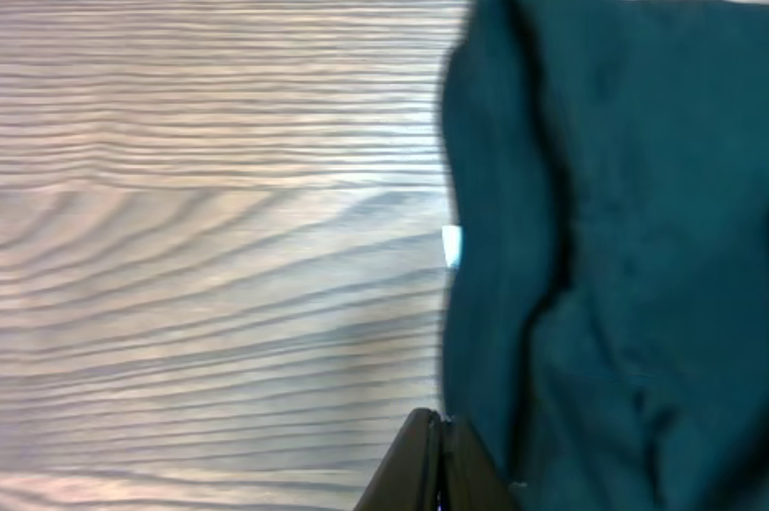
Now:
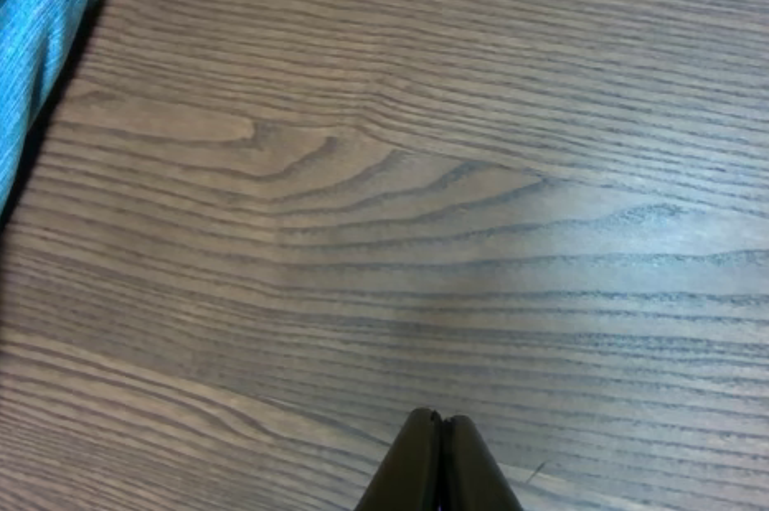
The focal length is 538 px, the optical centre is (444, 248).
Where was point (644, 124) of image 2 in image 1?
[356, 124]
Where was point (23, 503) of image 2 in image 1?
out of view
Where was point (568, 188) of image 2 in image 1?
[300, 196]
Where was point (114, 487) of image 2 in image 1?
out of view
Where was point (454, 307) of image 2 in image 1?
[216, 331]
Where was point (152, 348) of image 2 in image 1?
out of view
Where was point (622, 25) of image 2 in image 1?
[320, 38]
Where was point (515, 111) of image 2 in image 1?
[238, 134]
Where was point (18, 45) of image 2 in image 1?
out of view
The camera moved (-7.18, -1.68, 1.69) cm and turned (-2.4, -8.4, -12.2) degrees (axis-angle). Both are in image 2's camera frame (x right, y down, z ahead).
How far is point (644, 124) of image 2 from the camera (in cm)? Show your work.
Same point in image 1: (356, 124)
Lens distortion: small
Corrected for the turn = (356, 124) rotated by (2.4, 8.4, 12.2) degrees = (465, 94)
Shift in x = 465 − 644 = -179 px
Pixels from centre = 465 − 444 = 21 px
Depth = (focal length × move right − pixels from centre × move ahead) ÷ shift = (538 × (-7.18) − 21 × 1.69) ÷ (-179) = (-3862.84 − 35.49) ÷ (-179) = -3898.33 ÷ (-179) = 21.8 cm
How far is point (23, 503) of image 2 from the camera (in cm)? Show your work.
Same point in image 1: out of view, so can't triangulate
Estimated depth ≈ 25.4 cm
